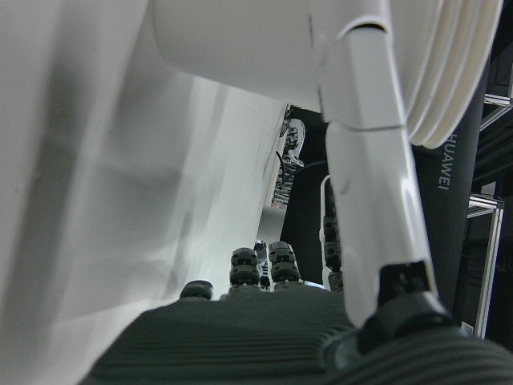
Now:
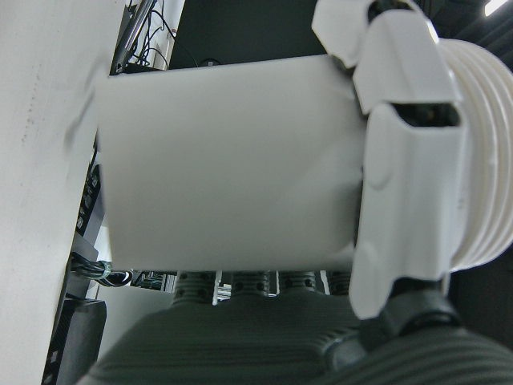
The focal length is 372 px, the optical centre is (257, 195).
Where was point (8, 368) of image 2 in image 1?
hidden
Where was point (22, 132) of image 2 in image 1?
[253, 169]
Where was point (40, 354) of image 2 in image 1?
hidden
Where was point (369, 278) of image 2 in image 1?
moved
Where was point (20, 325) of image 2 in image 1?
hidden
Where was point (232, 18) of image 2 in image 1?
hidden
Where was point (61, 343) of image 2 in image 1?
hidden
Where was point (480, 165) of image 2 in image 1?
out of view
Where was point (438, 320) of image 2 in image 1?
on the gripper
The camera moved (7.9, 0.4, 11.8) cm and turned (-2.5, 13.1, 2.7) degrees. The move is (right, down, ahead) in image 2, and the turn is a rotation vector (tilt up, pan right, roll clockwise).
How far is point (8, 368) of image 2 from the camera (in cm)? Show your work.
In image 1: hidden, so can't triangulate
Depth by eye ≈ 31.7 cm
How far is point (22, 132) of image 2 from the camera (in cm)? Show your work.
In image 1: (253, 169)
Lens distortion: small
With the camera's turn undone = (253, 169) rotated by (2.5, -13.1, -2.7) degrees = (164, 154)
Disparity in x = 164 - 22 = 142 px
Pixels from centre = 164 - 257 = -93 px
Depth = (focal length * move right - pixels from centre * move ahead) / disparity = (372 * 7.9 - (-93) * 11.8) / 142 = (2938.8 - (-1097.4)) / 142 = 4036.2 / 142 = 28.4 cm
